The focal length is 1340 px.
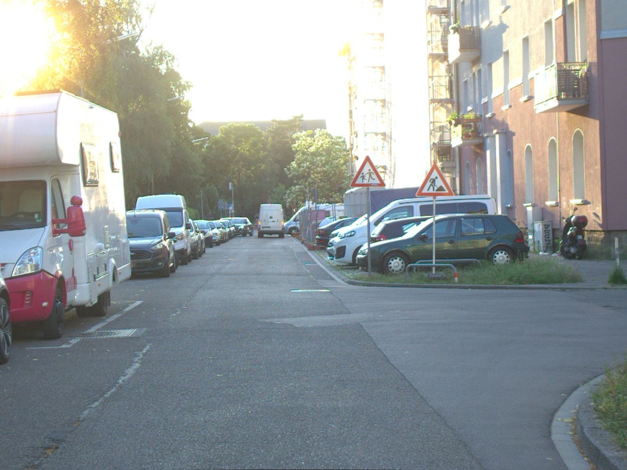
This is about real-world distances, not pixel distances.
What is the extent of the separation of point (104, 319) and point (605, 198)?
18.4m

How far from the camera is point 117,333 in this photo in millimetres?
18062

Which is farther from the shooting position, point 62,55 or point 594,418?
point 62,55

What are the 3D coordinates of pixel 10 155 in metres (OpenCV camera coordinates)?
(-3.73, -0.97, 16.45)

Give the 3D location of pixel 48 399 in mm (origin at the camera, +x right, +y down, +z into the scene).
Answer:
(-2270, 1401, 11458)

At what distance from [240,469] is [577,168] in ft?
104

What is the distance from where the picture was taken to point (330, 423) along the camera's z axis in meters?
9.96

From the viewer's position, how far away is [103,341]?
1669cm

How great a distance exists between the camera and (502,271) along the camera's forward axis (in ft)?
99.8

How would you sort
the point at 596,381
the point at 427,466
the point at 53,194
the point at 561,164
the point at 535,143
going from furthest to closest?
1. the point at 535,143
2. the point at 561,164
3. the point at 53,194
4. the point at 596,381
5. the point at 427,466

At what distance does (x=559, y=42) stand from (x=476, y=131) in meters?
12.5

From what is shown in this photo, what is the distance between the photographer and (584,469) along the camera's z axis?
8197mm

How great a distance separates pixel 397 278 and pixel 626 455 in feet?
73.2

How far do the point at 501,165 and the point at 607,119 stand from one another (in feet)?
52.2

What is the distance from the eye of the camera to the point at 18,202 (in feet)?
59.1

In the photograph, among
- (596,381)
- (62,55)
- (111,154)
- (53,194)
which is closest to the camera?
(596,381)

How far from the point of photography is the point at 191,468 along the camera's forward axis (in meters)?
8.15

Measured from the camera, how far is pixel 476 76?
58.4m

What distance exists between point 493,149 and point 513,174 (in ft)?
18.8

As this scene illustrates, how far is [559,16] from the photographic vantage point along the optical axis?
41099 mm

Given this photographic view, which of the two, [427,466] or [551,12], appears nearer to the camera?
[427,466]

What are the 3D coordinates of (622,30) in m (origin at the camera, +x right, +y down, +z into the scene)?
(7.87, -5.18, 34.31)

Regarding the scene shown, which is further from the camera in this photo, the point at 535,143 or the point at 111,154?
the point at 535,143
